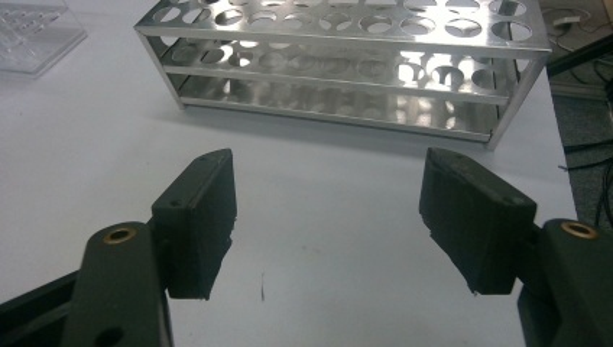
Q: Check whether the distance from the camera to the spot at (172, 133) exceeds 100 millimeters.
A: yes
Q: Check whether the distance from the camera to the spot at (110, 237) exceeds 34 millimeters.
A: yes
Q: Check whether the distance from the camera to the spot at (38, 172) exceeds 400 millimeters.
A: no
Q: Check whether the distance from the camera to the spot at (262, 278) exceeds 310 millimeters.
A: no
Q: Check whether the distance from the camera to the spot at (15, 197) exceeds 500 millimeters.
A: no
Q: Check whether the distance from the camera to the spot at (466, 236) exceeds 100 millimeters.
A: no
